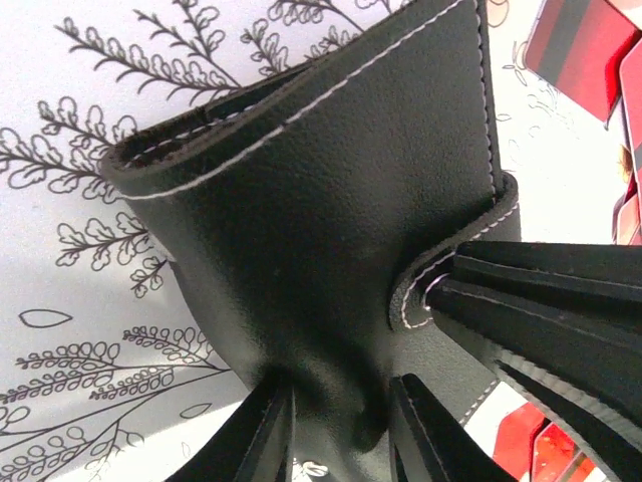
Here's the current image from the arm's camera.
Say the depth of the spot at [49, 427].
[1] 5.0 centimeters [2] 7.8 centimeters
[2] 7.8 centimeters
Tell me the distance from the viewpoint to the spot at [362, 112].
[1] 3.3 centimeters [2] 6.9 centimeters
[2] 6.9 centimeters
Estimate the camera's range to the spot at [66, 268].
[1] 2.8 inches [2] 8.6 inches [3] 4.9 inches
[1] 2.8 inches
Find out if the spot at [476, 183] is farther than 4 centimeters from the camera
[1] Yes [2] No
[1] Yes
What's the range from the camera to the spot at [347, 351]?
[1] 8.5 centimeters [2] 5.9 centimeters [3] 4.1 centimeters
[1] 8.5 centimeters
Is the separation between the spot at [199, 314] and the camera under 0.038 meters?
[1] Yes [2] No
[2] No
